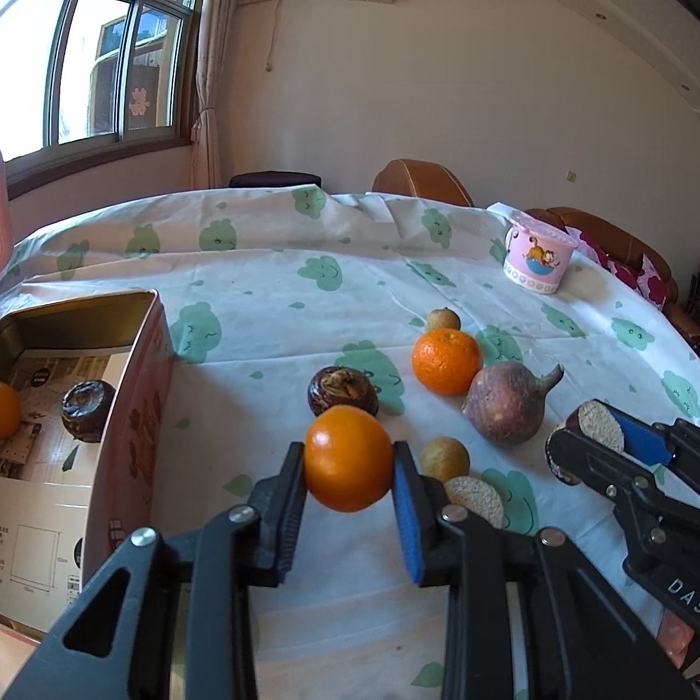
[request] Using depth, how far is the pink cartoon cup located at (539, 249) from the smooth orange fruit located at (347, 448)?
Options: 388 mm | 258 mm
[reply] 388 mm
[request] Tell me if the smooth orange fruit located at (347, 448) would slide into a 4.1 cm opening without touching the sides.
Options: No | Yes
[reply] Yes
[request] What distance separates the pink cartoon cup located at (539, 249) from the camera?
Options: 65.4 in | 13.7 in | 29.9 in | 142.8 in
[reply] 13.7 in
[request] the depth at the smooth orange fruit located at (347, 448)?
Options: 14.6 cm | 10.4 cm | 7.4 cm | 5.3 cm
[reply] 10.4 cm
